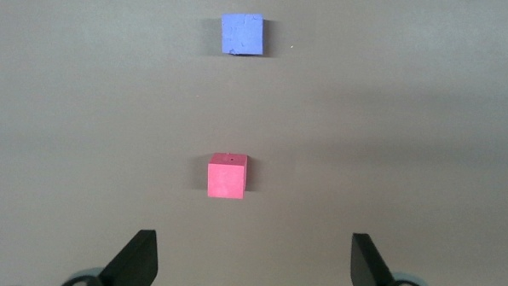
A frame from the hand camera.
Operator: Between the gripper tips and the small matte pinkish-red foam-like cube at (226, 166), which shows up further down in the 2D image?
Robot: The gripper tips.
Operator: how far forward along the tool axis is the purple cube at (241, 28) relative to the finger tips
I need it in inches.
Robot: 14.0in.
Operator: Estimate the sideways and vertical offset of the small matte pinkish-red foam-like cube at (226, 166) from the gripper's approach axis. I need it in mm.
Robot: 71mm left, 36mm down.
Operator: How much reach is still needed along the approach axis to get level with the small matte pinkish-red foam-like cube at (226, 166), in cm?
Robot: 37.9cm.
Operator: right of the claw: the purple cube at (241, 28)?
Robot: No.
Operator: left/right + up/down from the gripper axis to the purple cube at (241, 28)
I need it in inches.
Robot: 1.6in left, 7.1in up.
